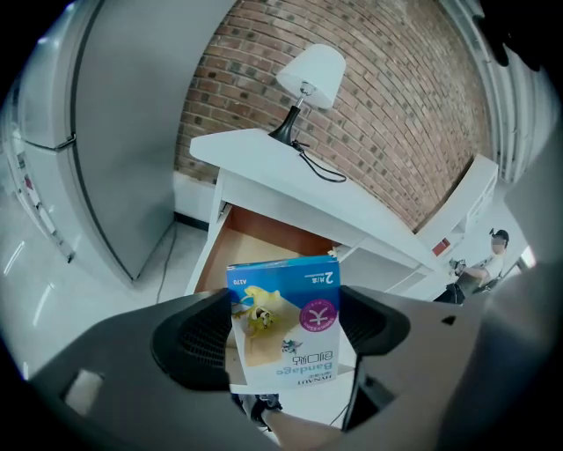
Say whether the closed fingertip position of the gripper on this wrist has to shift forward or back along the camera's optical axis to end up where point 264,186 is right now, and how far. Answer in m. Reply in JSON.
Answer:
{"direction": "forward", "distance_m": 0.082}

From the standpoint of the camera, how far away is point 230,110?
1.607ft

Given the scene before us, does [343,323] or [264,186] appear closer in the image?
[343,323]

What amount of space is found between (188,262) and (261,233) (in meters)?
0.65

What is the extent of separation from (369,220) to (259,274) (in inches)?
8.46

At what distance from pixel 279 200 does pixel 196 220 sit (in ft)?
2.81

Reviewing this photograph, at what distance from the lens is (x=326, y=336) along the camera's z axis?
0.257ft

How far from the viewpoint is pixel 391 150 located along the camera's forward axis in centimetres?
63.6

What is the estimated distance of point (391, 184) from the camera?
2.607 ft

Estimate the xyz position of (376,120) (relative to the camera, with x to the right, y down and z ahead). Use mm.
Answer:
(502, -571, 529)

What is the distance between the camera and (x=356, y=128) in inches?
22.31

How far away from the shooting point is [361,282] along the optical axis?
2.350 ft

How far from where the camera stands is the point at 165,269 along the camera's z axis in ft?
1.91

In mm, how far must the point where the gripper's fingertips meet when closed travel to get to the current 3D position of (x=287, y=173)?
133

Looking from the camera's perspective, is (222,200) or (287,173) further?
(222,200)

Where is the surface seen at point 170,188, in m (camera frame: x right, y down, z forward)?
(-0.653, -0.208, 0.611)

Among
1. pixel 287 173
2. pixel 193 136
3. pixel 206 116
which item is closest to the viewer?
pixel 287 173

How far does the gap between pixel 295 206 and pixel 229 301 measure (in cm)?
17.2

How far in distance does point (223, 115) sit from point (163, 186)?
46.6cm

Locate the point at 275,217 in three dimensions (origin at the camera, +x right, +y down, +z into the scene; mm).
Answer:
(-15, -13, 234)

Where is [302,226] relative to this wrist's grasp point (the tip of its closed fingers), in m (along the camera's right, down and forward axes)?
(0.026, -0.049, 0.140)

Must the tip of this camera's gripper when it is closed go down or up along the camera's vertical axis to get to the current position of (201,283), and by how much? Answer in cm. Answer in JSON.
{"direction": "down", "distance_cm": 5.3}

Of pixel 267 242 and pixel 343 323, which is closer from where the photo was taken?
pixel 343 323

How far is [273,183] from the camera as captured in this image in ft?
0.44

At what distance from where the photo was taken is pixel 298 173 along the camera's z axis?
0.20m

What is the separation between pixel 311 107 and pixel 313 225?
620 millimetres

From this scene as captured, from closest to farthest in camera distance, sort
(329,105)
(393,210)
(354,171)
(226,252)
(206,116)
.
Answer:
1. (226,252)
2. (329,105)
3. (206,116)
4. (354,171)
5. (393,210)
